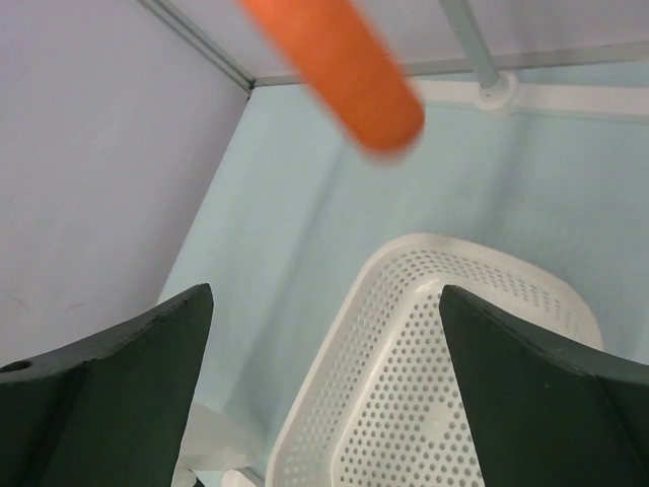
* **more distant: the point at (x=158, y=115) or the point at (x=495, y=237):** the point at (x=158, y=115)
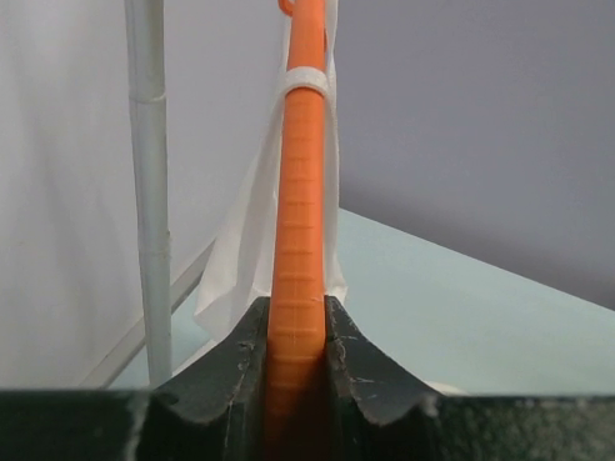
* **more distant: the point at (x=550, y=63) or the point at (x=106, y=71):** the point at (x=550, y=63)
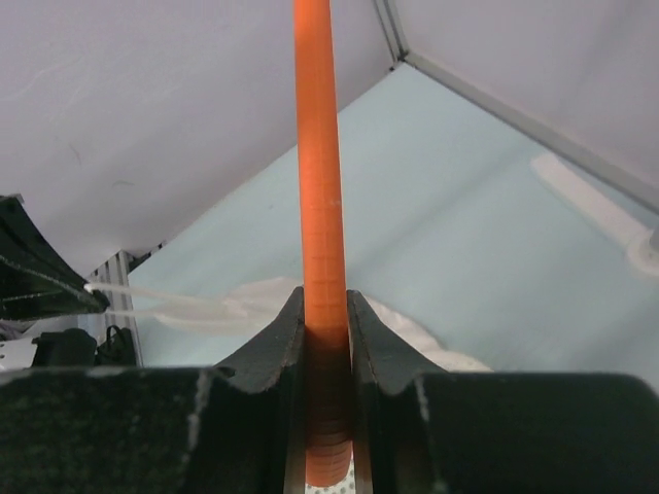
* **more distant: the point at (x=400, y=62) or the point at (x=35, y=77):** the point at (x=400, y=62)
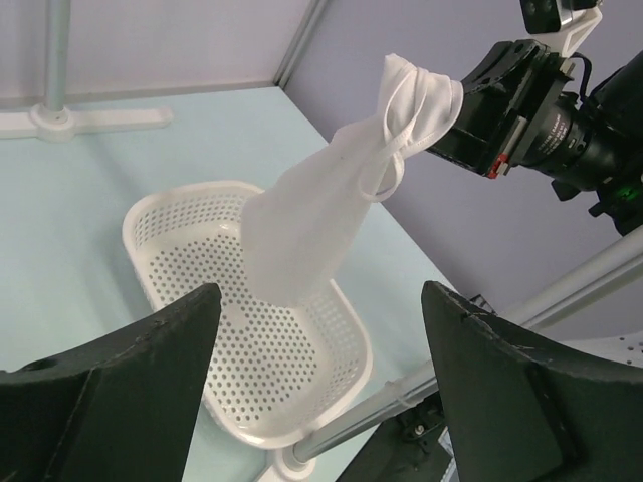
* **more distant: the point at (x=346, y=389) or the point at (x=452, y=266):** the point at (x=452, y=266)
